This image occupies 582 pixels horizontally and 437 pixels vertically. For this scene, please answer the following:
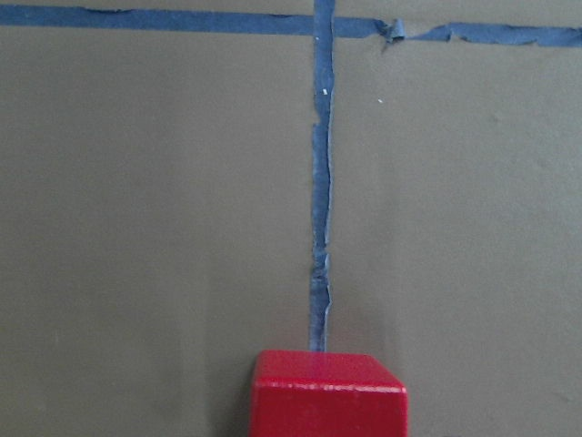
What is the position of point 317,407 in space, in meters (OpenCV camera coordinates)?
(0.008, 0.059, 0.135)

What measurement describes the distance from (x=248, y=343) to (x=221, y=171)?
7.6 centimetres

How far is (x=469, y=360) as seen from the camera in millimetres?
185

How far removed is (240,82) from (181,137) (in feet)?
0.122

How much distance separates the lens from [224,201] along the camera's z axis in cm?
18.8

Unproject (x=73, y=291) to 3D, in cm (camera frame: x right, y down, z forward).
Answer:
(-9.3, 3.0, 18.1)

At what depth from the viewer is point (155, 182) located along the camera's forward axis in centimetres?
18.8

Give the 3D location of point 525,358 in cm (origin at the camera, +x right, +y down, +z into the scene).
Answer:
(10.3, 6.1, 18.6)

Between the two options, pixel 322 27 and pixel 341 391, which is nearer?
pixel 341 391

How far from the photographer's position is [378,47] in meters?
0.198

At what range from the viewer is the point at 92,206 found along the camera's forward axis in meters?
0.186

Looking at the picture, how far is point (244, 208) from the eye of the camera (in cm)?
18.8

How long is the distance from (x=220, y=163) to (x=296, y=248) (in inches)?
2.01

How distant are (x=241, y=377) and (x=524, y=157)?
0.162 metres

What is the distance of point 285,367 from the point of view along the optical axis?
0.502 feet

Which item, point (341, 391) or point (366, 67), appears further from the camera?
point (366, 67)

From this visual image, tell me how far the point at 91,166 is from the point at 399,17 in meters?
0.158

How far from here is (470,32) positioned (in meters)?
0.201

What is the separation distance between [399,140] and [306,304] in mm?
85

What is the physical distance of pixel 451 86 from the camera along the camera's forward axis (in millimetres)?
198

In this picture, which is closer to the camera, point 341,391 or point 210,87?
point 341,391
